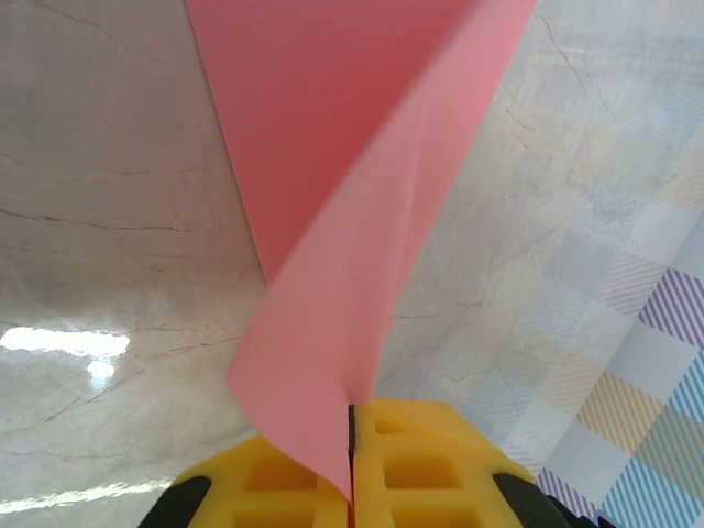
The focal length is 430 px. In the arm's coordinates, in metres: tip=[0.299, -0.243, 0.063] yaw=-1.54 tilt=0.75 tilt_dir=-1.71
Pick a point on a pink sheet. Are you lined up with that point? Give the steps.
Pink sheet: pixel (353, 103)
Where the gripper would land if lowered straight down: (245, 333)
Error right in the image ~ 0.039 m
Error up in the image ~ 0.055 m
Image right, in the arm's axes = (cos(yaw), sin(yaw)) = (cos(-1.54), sin(-1.54)) = (0.031, -1.000)
Image up, in the arm's axes = (-sin(yaw), cos(yaw)) = (1.000, 0.031)
Move = error right * image right + error up * image up = 0.039 * (0.031, -1.000) + 0.055 * (1.000, 0.031) = (0.056, -0.037) m
Target = tip + move = (0.299, -0.243) + (0.056, -0.037) = (0.355, -0.280) m
Length of the move = sqrt(0.056**2 + (-0.037)**2) = 0.067 m
Lined up (within 0.02 m)? 0.067 >= 0.02, so no
